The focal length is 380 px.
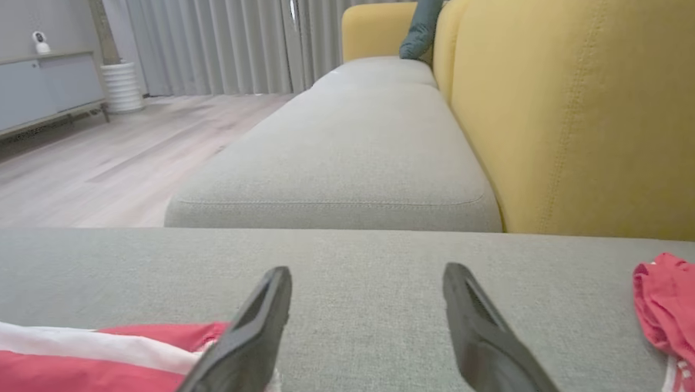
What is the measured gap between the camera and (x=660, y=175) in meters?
0.43

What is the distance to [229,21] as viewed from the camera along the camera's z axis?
12.004ft

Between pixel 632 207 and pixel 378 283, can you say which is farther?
pixel 632 207

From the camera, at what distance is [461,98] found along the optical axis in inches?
45.46

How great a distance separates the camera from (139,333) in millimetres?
206

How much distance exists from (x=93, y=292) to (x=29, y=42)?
3.26 metres

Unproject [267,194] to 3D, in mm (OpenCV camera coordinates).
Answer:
(-125, -1, 608)

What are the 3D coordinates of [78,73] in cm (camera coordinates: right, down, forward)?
(-180.0, -81.4, 269.1)

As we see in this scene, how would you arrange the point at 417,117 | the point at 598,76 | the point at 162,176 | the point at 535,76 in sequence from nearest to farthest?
the point at 598,76 → the point at 535,76 → the point at 417,117 → the point at 162,176

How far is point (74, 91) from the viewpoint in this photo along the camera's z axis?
2645 millimetres

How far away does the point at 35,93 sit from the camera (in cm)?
235.6

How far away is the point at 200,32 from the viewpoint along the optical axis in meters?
3.73

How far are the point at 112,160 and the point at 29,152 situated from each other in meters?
0.71

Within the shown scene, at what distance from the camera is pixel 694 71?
393mm

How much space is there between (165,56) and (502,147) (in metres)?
3.98

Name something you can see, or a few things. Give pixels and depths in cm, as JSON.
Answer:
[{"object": "yellow sofa backrest", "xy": [624, 85], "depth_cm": 41.4}]

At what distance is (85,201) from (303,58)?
259.1 cm

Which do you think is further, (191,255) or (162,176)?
(162,176)
